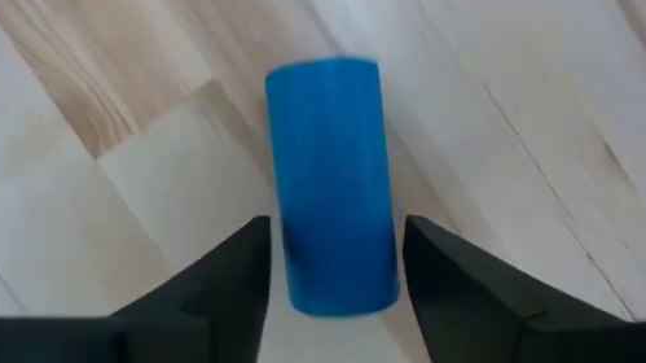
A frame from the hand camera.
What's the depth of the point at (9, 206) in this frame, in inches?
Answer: The point at (9, 206) lies at roughly 4.7 in from the camera.
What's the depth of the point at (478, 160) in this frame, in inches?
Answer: The point at (478, 160) lies at roughly 5.0 in from the camera.
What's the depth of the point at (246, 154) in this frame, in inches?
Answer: The point at (246, 154) lies at roughly 4.8 in from the camera.
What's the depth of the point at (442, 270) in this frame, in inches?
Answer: The point at (442, 270) lies at roughly 3.4 in from the camera.
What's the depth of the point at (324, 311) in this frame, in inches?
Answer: The point at (324, 311) lies at roughly 3.9 in from the camera.
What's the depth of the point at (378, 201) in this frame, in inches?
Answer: The point at (378, 201) lies at roughly 4.0 in from the camera.
